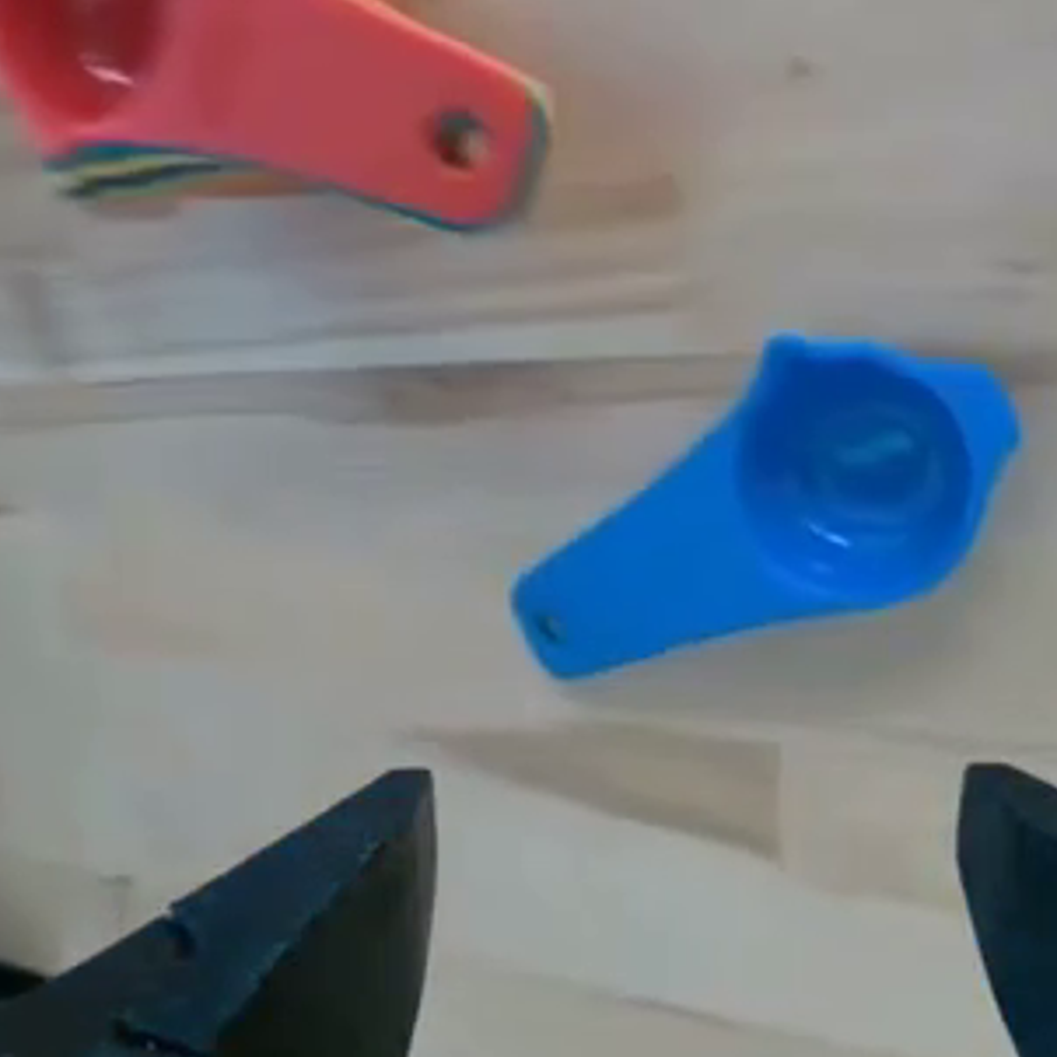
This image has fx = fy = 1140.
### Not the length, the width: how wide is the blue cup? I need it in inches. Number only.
1.9

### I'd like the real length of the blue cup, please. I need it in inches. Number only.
3.9

